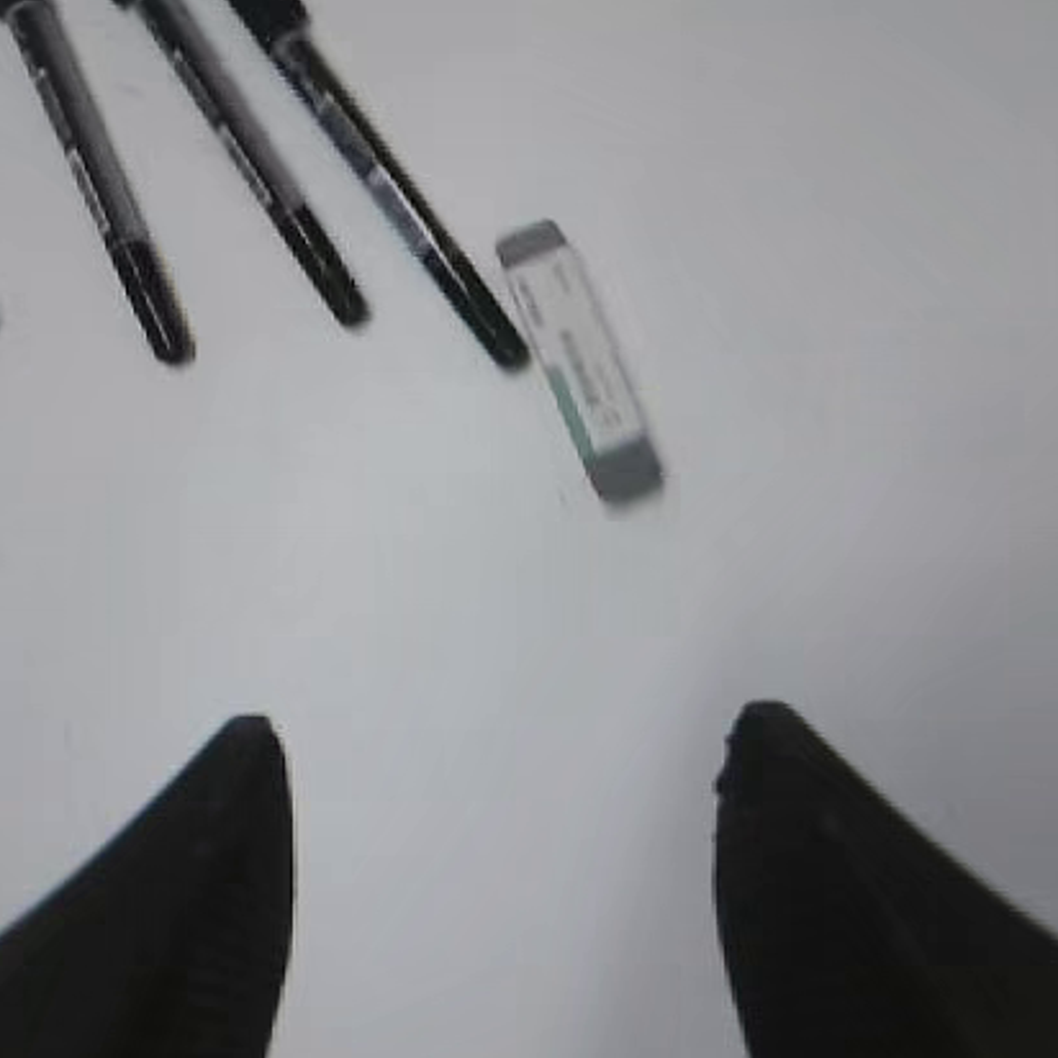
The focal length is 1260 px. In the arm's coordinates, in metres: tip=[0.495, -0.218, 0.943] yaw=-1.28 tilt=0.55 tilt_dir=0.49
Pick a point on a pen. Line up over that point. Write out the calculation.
Pen: pixel (39, 19)
Where the gripper would land: (579, 743)
Error right in the image ≈ -0.118 m
Error up in the image ≈ 0.162 m
Image right, in the arm's axes = (cos(yaw), sin(yaw)) = (cos(-1.28), sin(-1.28)) = (0.287, -0.958)
Image up, in the arm's axes = (-sin(yaw), cos(yaw)) = (0.958, 0.287)
Move = error right × image right + error up × image up = -0.118 × (0.287, -0.958) + 0.162 × (0.958, 0.287) = (0.121, 0.160) m
New position = tip + move = (0.495, -0.218) + (0.121, 0.160) = (0.616, -0.058) m
Length of the move = √(0.121² + 0.160²) = 0.201 m
Lined up before the move (within 0.02 m)? 0.201 ≥ 0.02, so no
